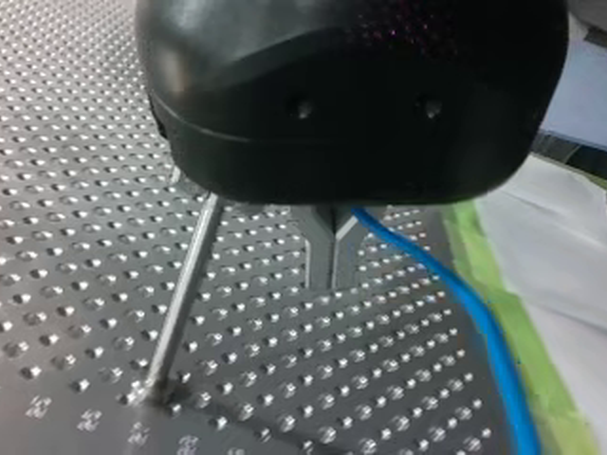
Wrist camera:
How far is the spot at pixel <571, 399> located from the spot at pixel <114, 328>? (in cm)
Close to 27.5 cm.
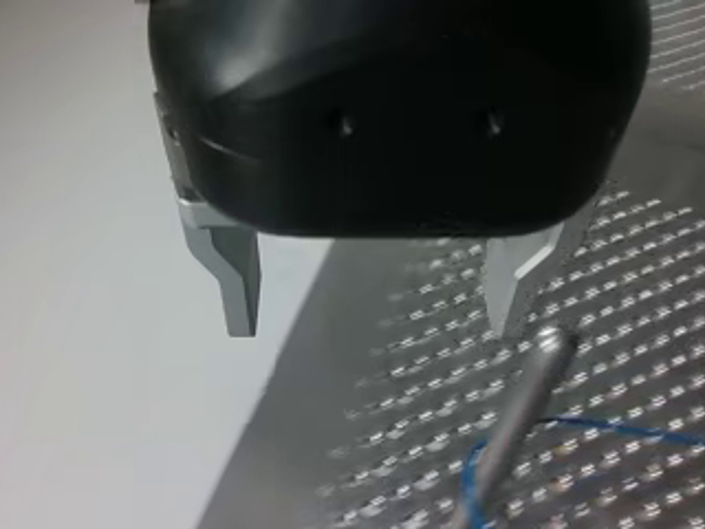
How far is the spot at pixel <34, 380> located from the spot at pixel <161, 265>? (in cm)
Close to 9.8 cm.
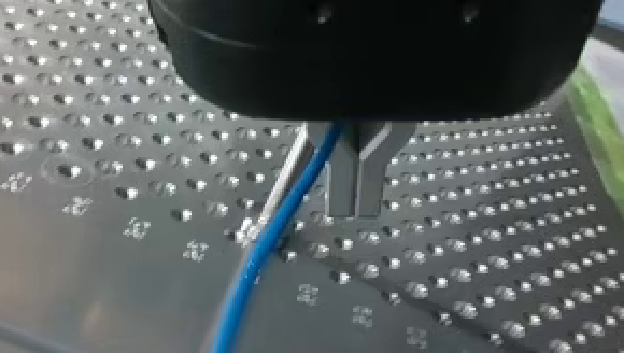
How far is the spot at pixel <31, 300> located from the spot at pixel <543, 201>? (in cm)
Close to 26.5 cm.
